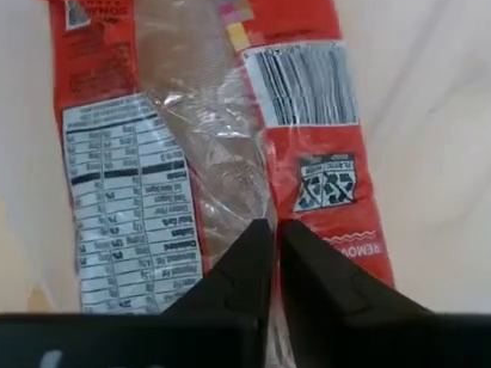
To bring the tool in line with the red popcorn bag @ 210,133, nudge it left.
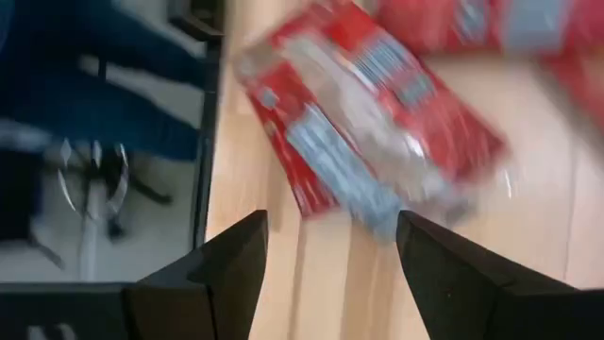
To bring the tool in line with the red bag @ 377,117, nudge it right.
